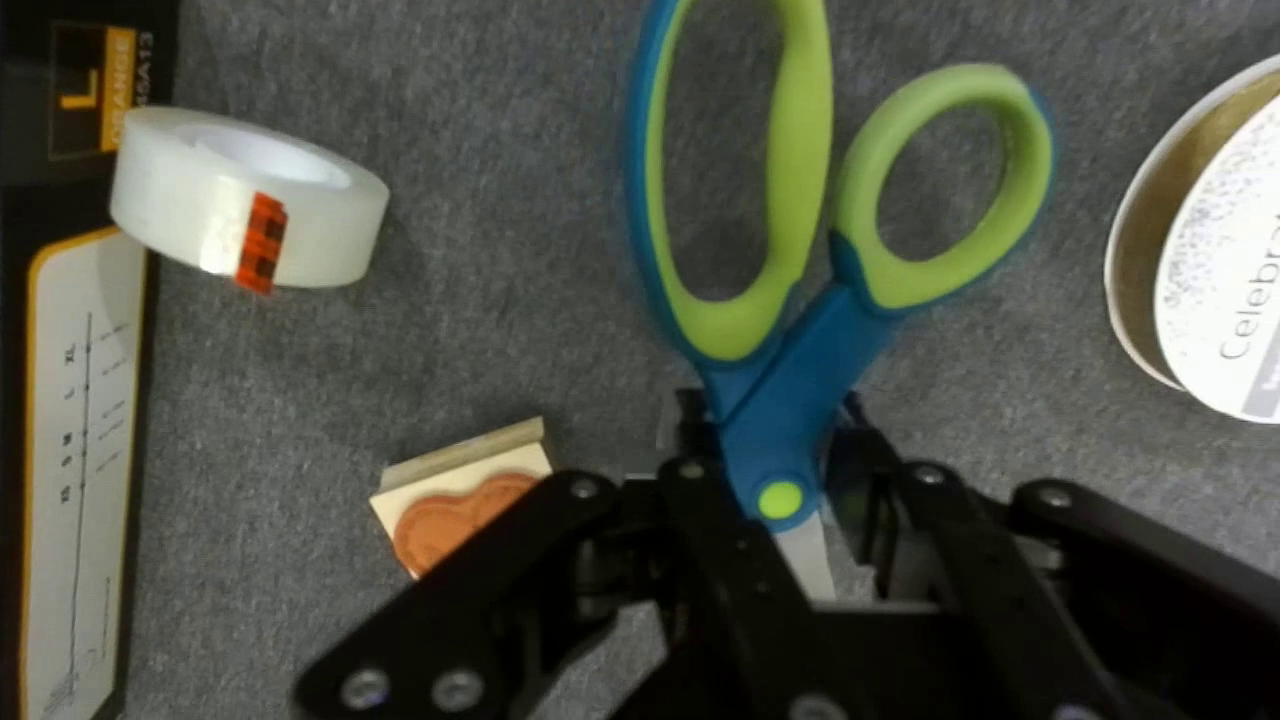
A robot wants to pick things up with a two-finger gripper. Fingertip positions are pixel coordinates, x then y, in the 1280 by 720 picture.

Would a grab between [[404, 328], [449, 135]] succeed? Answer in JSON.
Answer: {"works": false, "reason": "slips"}

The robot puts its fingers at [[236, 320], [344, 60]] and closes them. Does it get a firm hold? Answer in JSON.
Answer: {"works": true}

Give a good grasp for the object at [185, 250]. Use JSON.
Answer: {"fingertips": [[242, 322], [292, 30]]}

